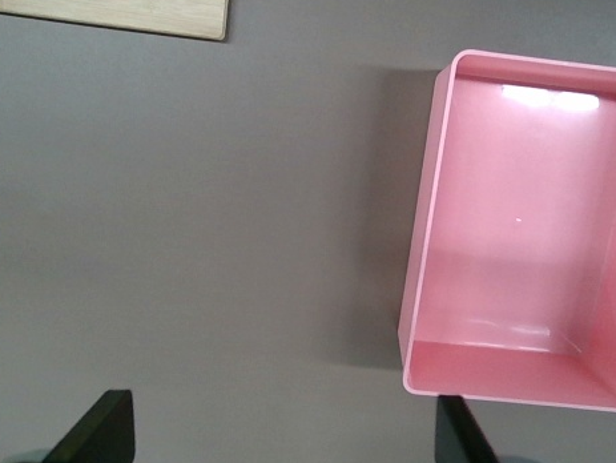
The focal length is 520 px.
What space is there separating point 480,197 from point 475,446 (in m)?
0.46

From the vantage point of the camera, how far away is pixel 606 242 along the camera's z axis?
1.821 feet

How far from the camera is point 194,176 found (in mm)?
550

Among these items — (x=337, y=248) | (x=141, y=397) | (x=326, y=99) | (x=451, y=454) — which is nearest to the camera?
(x=451, y=454)

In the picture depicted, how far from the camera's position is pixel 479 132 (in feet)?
1.74

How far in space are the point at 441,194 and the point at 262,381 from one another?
29.4 centimetres

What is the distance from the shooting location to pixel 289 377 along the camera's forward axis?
602mm

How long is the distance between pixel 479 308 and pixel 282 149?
281 mm

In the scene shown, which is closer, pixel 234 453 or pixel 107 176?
pixel 107 176

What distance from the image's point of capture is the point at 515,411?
0.60 m

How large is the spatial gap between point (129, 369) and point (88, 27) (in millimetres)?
376

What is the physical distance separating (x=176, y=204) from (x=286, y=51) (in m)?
0.20

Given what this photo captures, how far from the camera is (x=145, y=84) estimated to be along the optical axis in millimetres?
528

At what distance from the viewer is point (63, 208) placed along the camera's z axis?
56.1 cm

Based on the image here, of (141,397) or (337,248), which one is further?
(141,397)

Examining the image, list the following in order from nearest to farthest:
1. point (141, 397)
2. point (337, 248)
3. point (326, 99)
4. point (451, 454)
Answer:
point (451, 454) < point (326, 99) < point (337, 248) < point (141, 397)

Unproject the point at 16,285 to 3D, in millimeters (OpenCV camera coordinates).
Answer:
(-325, 60, 584)

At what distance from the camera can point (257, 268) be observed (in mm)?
572

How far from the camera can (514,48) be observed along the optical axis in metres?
0.51

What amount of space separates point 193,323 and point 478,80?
0.41 metres

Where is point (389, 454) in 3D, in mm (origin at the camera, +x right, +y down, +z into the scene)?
(98, 268, 622)

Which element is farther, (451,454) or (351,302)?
(351,302)

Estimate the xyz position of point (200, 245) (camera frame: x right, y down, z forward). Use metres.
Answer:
(-0.117, 0.015, 0.567)
